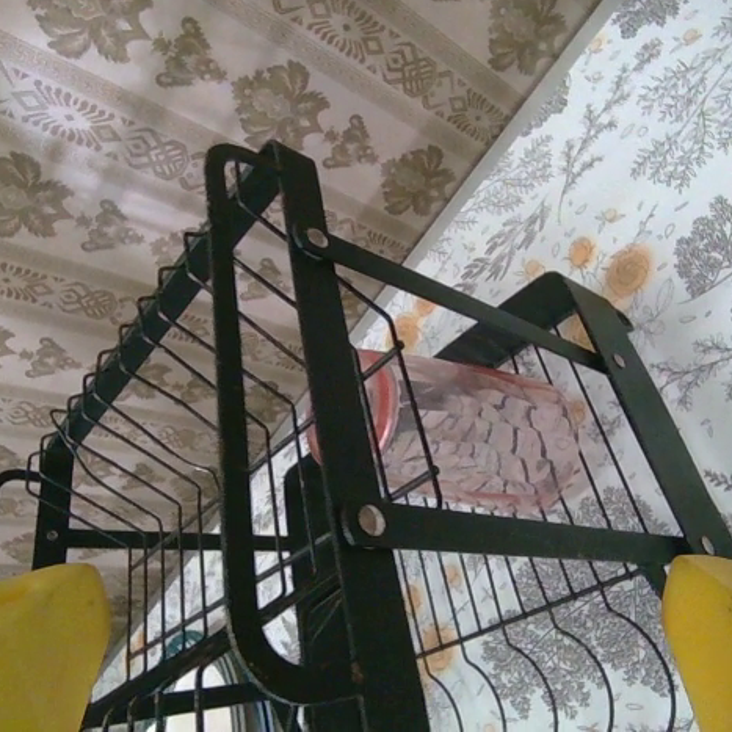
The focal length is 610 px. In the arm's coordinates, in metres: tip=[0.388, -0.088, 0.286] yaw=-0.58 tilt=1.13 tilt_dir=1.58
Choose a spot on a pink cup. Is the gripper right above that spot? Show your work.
Pink cup: pixel (475, 434)
Going straight down, the gripper lands: right of the image
Offset right in the image ≈ -0.122 m
Offset up in the image ≈ 0.083 m
Image right, in the arm's axes = (cos(yaw), sin(yaw)) = (cos(-0.58), sin(-0.58)) = (0.836, -0.548)
Image up, in the arm's axes = (-sin(yaw), cos(yaw)) = (0.548, 0.836)
Move = offset right × image right + offset up × image up = -0.122 × (0.836, -0.548) + 0.083 × (0.548, 0.836) = (-0.057, 0.136) m
Target = tip + move = (0.388, -0.088) + (-0.057, 0.136) = (0.331, 0.048) m
Distance to move = √((-0.057)² + 0.136²) = 0.147 m
Lined up (within 0.02 m)? 0.147 ≥ 0.02, so no
